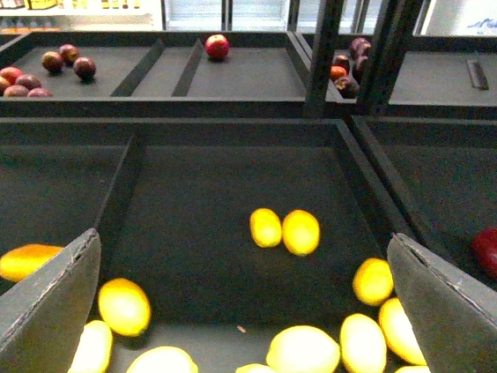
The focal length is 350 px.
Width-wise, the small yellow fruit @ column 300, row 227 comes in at 63 mm.
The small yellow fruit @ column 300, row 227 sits 621 mm from the camera.
